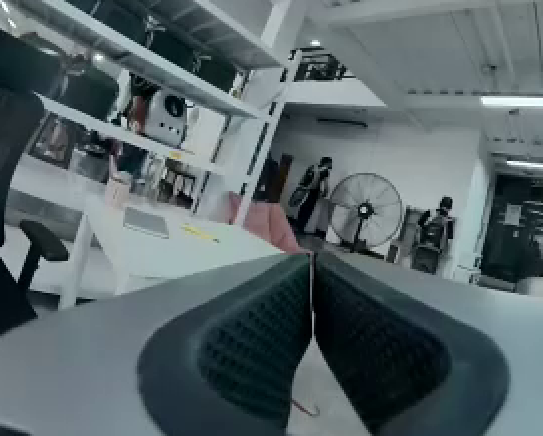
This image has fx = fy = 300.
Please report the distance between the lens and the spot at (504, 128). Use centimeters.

~413.9 cm

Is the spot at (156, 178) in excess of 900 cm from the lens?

no

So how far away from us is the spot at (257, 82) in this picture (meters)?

~2.458 m

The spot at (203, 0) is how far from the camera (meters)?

~1.446 m

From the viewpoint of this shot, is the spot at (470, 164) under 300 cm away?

no

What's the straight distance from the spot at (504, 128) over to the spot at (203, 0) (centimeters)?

~523.2 cm

